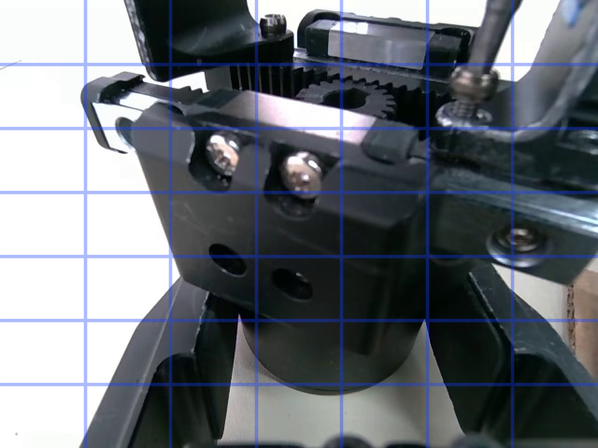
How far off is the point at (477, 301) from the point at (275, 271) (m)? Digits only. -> 0.038
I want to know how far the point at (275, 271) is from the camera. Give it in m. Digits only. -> 0.048
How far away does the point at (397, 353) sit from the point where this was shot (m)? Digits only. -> 0.075
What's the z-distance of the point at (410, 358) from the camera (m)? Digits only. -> 0.090
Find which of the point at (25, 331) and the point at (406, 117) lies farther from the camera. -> point at (25, 331)
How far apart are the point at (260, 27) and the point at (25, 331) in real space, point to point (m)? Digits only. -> 0.095
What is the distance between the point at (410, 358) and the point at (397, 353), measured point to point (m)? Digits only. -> 0.018
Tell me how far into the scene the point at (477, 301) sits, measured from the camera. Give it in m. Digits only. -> 0.063
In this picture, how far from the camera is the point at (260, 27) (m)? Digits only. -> 0.068
